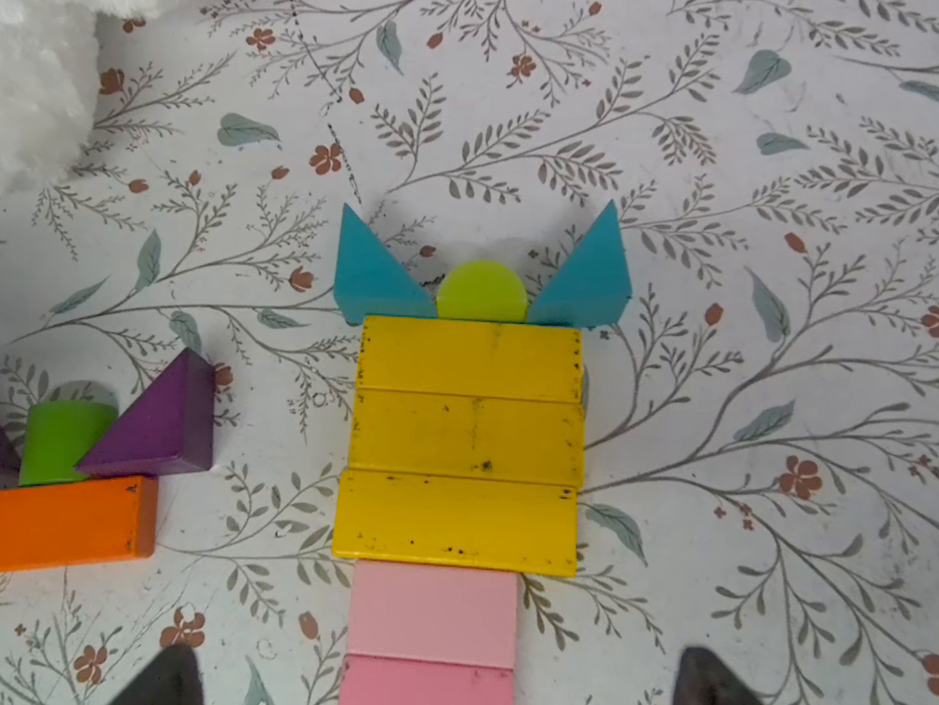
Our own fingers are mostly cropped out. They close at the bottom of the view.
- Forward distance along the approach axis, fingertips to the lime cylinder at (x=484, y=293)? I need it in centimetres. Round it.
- 16 centimetres
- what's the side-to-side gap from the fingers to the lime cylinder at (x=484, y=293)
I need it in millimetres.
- 16 millimetres right
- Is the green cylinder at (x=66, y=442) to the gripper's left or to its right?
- Left
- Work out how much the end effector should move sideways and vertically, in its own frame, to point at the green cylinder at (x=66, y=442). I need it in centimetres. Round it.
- 15 centimetres left, then 6 centimetres down
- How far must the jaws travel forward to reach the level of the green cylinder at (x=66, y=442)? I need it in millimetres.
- 142 millimetres
